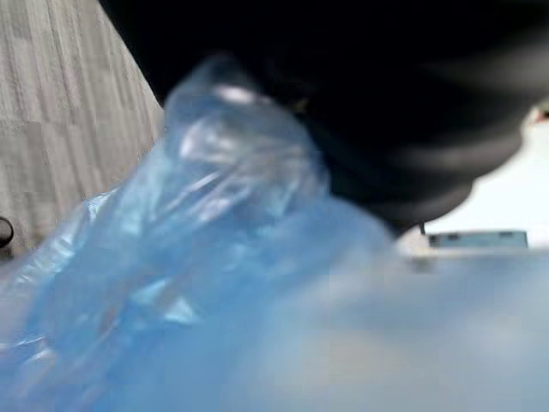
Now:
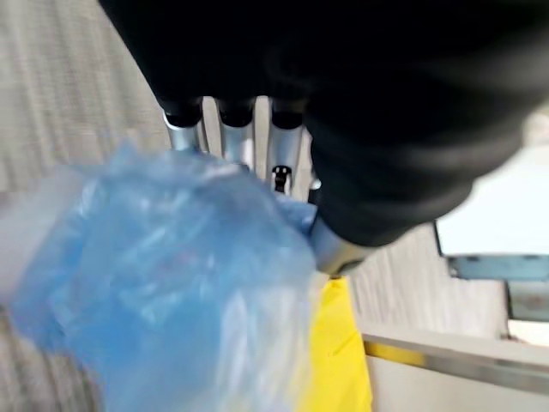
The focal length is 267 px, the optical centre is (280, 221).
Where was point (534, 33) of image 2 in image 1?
on the gripper
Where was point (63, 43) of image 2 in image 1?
out of view
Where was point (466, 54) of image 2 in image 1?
on the gripper
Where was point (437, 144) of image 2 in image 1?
on the gripper
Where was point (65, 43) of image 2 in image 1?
out of view
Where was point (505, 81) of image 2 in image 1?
on the gripper
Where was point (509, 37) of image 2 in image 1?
on the gripper
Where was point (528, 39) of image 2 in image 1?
on the gripper
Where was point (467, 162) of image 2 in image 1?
on the gripper
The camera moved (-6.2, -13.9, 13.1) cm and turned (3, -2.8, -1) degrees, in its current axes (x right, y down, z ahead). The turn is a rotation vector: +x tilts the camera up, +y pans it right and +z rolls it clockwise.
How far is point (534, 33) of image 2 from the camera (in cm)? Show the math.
Same point in image 1: it moves with the camera, so can't triangulate
Depth ≈ 4.2 cm
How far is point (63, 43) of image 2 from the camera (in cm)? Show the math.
Same point in image 1: out of view, so can't triangulate
Depth ≈ 53.1 cm
